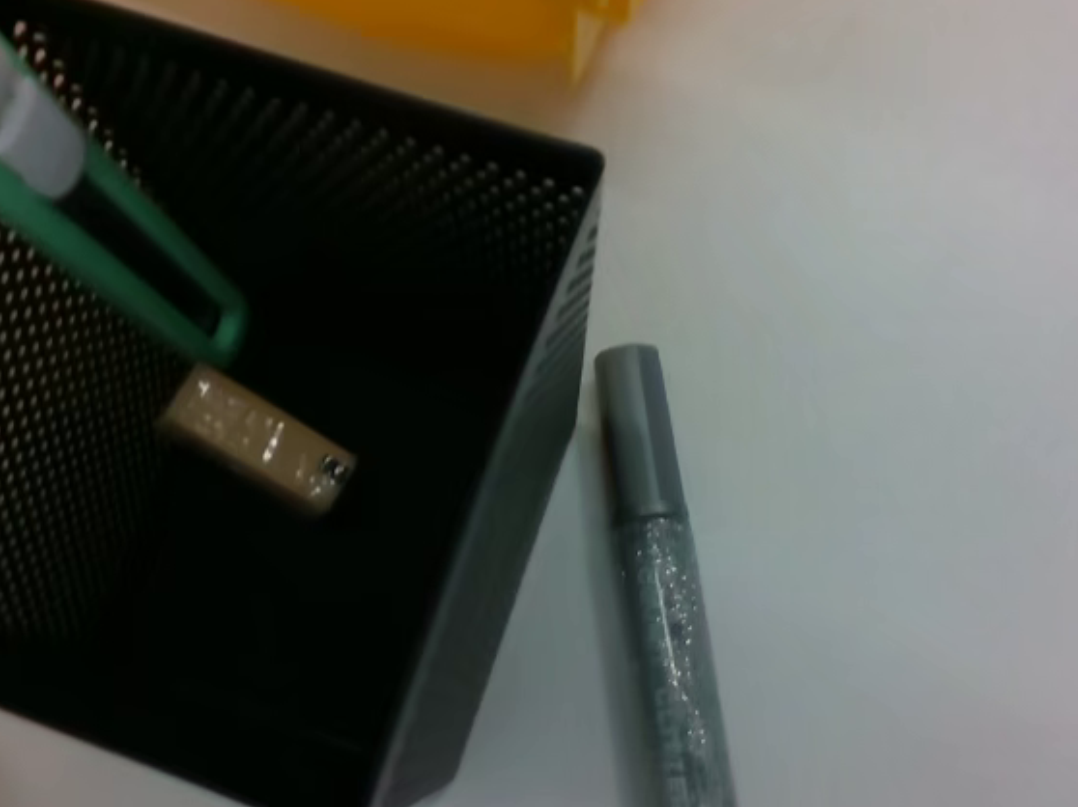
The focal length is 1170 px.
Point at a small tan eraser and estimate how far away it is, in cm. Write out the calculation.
Pixel: (263, 441)
Edge pixels: (177, 392), (340, 489)
Span in the image = sqrt((340 - 177)^2 + (489 - 392)^2) = 190 px
Actual span: about 3.2 cm
Depth = focal length * actual span / span in the image = 1170 * 3.2 / 190 = 19.7 cm
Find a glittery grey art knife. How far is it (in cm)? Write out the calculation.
Pixel: (673, 614)
Edge pixels: (634, 632), (706, 619)
Span in the image = sqrt((706 - 634)^2 + (632 - 619)^2) = 73 px
Actual span: about 1.3 cm
Depth = focal length * actual span / span in the image = 1170 * 1.3 / 73 = 20.8 cm
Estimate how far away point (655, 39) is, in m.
0.239
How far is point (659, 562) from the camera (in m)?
0.207
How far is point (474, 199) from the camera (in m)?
0.166
